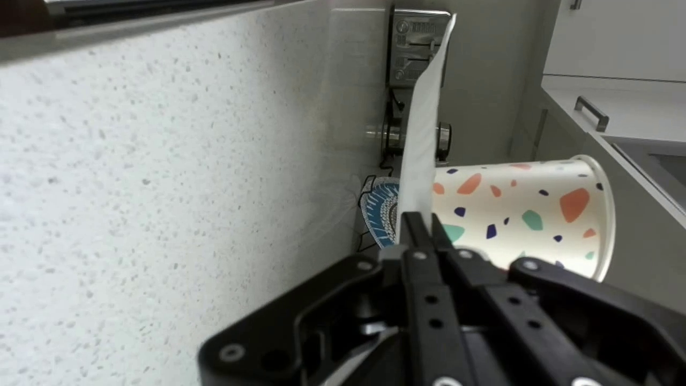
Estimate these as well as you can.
Question: Depth reading at the surface at [542, 148]? Measure in inches. Roughly is fine. Don't use digits.
Answer: Forty-nine inches

Question: For the surface at [136, 343] and the surface at [357, 89], whose distance to the camera is larger?
Answer: The surface at [357, 89]

Question: What's the straight distance from the surface at [136, 343] over to the surface at [542, 148]? Measure in inches. Roughly is fine. Don't use digits.
Answer: Fifty-two inches

Question: Could you estimate how far the surface at [616, 48] is from the camera? Measure in inches. Roughly is fine. Don't use digits.
Answer: Forty-seven inches

Question: what is distance of the surface at [524, 150] to the camera
Measure in inches. Roughly is fine. Don't use digits.
Answer: Fifty-six inches

Question: Tell me which of the surface at [143, 136] and the surface at [408, 283] sits nearer to the lens.
Answer: The surface at [408, 283]

